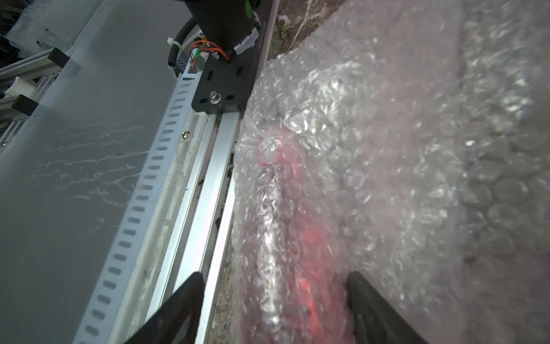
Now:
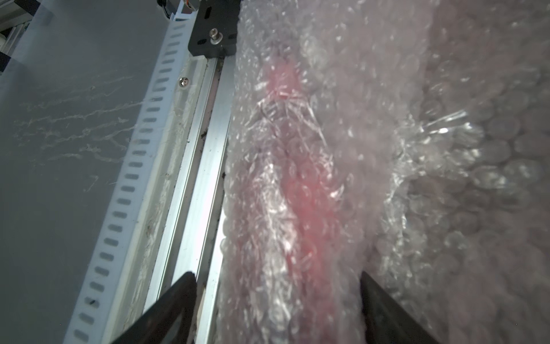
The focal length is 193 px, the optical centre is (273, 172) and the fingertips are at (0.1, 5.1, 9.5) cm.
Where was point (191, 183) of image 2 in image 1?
[187, 229]
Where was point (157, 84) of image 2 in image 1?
[163, 135]
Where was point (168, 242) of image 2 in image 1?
[162, 287]
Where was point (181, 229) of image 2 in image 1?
[175, 274]
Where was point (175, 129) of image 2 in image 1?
[175, 178]
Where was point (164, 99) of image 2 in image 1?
[168, 149]
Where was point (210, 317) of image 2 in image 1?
out of view
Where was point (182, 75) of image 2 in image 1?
[185, 128]
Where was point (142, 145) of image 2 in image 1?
[146, 191]
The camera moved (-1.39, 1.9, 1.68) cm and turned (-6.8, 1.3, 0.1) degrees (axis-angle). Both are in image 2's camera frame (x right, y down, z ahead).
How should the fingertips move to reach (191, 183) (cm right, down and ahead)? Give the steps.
Match in image 1: (187, 229)
Lens distortion: small, but non-square pixels can throw off triangulation
Depth ≈ 16.2 cm
Right of the camera = (x − centre x) × depth / focal length = (191 − 273) × 16.2 / 193 = -6.9 cm
Down from the camera = (y − centre y) × depth / focal length = (183 − 172) × 16.2 / 193 = 0.9 cm
From the fingertips = (right, down, depth) − fingertips = (-6.9, 0.9, 16.2) − (0.1, 5.1, 9.5) = (-7.0, -4.2, 6.7) cm
Between the fingers? no
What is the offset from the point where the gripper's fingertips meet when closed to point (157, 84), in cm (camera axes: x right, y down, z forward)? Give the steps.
Match in image 1: (163, 135)
Lens distortion: small, but non-square pixels can throw off triangulation
Depth ≈ 20.4 cm
Right of the camera ≈ -12.2 cm
Down from the camera ≈ -8.7 cm
From the fingertips = (right, down, depth) − fingertips = (-12.2, -8.7, 20.4) − (0.1, 5.1, 9.5) = (-12.3, -13.8, 10.9) cm
Between the fingers? no
